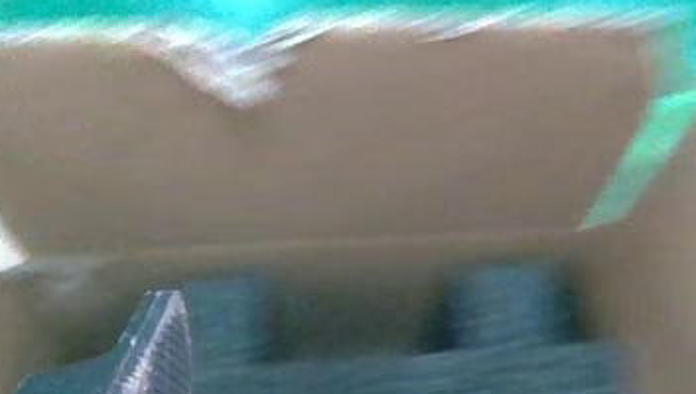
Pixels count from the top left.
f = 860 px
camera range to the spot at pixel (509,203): 29.1 cm
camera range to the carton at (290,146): 26.3 cm
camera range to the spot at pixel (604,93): 25.2 cm
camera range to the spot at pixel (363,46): 23.4 cm
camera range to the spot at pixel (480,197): 28.8 cm
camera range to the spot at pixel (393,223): 29.7 cm
